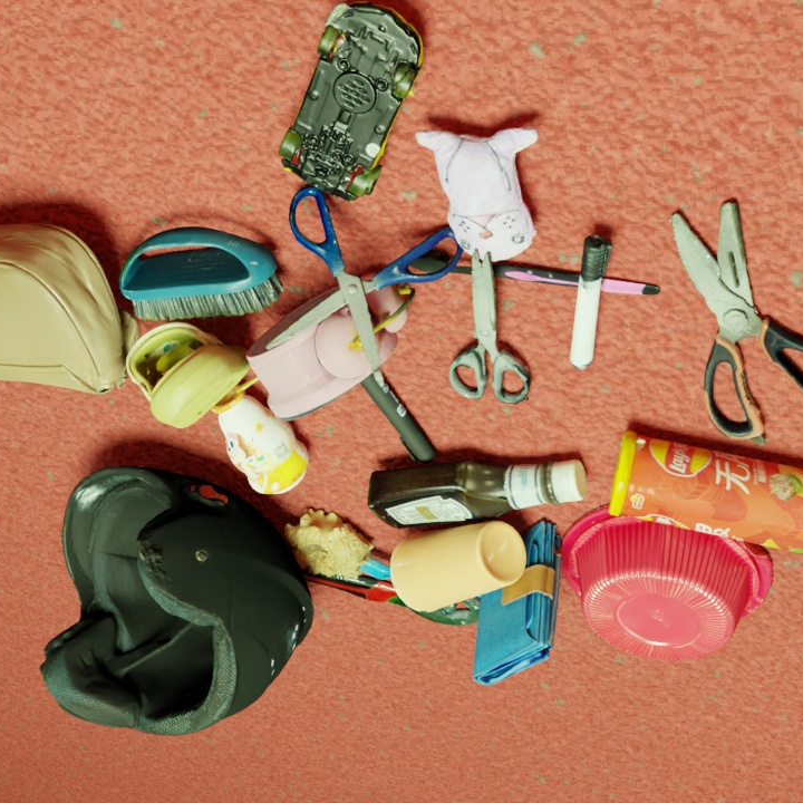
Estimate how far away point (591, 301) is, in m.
0.751
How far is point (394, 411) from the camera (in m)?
0.892
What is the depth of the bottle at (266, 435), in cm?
94.7
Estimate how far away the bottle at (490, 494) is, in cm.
92.2
